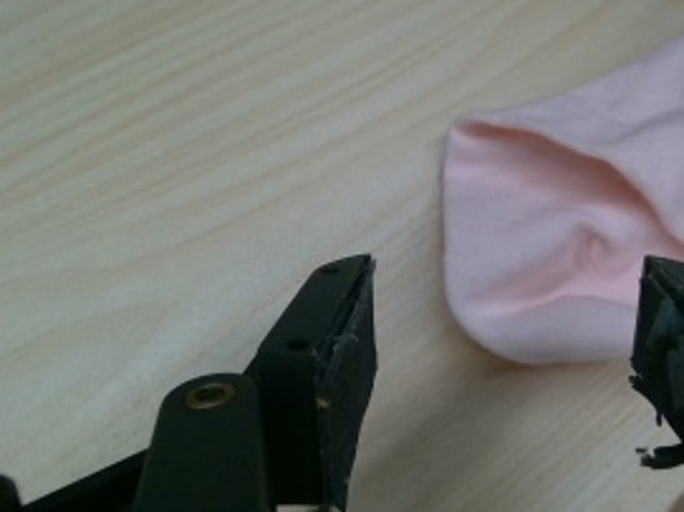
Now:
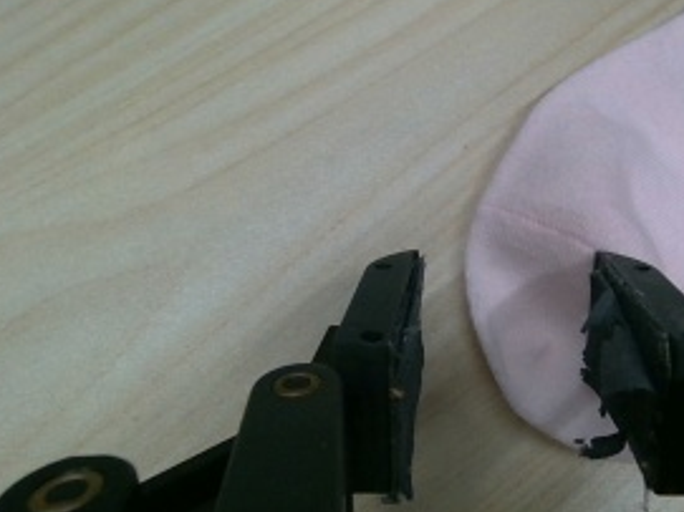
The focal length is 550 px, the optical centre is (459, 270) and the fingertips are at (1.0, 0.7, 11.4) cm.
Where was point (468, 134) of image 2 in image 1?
[413, 210]
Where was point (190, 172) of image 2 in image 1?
[182, 231]
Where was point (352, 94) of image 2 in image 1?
[320, 174]
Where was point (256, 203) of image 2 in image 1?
[235, 258]
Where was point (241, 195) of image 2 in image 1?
[223, 251]
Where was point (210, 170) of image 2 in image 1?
[200, 230]
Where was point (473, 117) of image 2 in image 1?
[418, 196]
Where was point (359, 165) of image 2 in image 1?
[322, 231]
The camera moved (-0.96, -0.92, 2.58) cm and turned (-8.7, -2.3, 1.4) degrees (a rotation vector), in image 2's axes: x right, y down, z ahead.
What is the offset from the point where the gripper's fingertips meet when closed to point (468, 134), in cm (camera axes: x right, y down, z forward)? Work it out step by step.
Same point in image 1: (413, 210)
Lens distortion: small
With the camera's turn undone = (413, 210) rotated by (8.7, 2.3, -1.4) degrees = (432, 125)
Shift in x = 432 − 468 = -36 px
Pixels from centre = 432 − 459 = -27 px
Depth = (focal length × move right − pixels from centre × move ahead) / shift = (550 × (-0.96) − (-27) × 2.58) / (-36) = (-528 − (-69.66)) / (-36) = -458.34 / (-36) = 12.7 cm
Right of the camera = (x − centre x) × depth / focal length = (468 − 459) × 12.7 / 550 = 0.2 cm
Down from the camera = (y − centre y) × depth / focal length = (134 − 270) × 12.7 / 550 = -3.1 cm
From the fingertips = (right, down, depth) − fingertips = (0.2, -3.1, 12.7) − (1.0, 0.7, 11.4) = (-0.8, -3.8, 1.3) cm
Would the fingertips close on that exact spot? no
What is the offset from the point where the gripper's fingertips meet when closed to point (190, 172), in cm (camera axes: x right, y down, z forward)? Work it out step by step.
Same point in image 1: (182, 231)
Lens distortion: small
With the camera's turn undone = (182, 231) rotated by (8.7, 2.3, -1.4) degrees = (202, 154)
Shift in y = 154 − 172 = -18 px
Pixels from centre = 154 − 270 = -116 px
Depth = (focal length × move down − pixels from centre × move ahead) / shift = (550 × (-0.92) − (-116) × 2.58) / (-18) = (-506 − (-299.28)) / (-18) = -206.72 / (-18) = 11.5 cm
Right of the camera = (x − centre x) × depth / focal length = (190 − 459) × 11.5 / 550 = -5.6 cm
Down from the camera = (y − centre y) × depth / focal length = (172 − 270) × 11.5 / 550 = -2.0 cm
From the fingertips = (right, down, depth) − fingertips = (-5.6, -2.0, 11.5) − (1.0, 0.7, 11.4) = (-6.6, -2.7, 0.1) cm
Would the fingertips close on that exact spot? no
